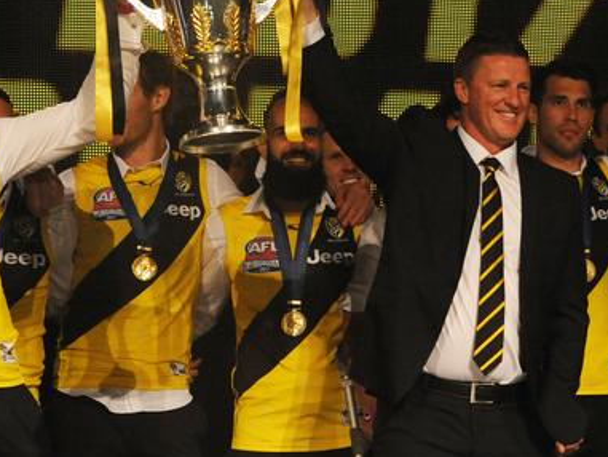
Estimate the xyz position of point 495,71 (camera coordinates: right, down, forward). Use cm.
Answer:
(49, -41, 909)

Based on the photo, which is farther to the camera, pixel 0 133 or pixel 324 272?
pixel 324 272

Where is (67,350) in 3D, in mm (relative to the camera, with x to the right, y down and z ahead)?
(-686, 354, 10188)

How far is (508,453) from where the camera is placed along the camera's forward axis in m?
8.71

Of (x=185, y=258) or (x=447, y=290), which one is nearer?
(x=447, y=290)

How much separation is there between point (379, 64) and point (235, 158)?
2.23 feet

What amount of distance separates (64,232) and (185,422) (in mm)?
671

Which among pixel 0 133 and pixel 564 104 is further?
pixel 564 104

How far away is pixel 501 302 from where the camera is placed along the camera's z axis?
28.9 feet

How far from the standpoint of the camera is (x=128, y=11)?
8139mm

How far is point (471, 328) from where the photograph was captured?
8760 mm

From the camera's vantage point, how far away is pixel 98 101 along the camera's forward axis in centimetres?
794

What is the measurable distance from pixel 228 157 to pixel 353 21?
0.65m

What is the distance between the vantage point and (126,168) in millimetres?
10437

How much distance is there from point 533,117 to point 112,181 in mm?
1558

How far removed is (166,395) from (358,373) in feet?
3.78

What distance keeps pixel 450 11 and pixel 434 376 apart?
3.51 metres

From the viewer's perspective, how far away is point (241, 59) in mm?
7715

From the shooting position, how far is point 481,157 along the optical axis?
9086 mm

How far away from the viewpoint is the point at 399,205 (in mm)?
8896

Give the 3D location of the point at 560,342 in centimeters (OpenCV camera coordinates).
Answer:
(66, 29, 905)
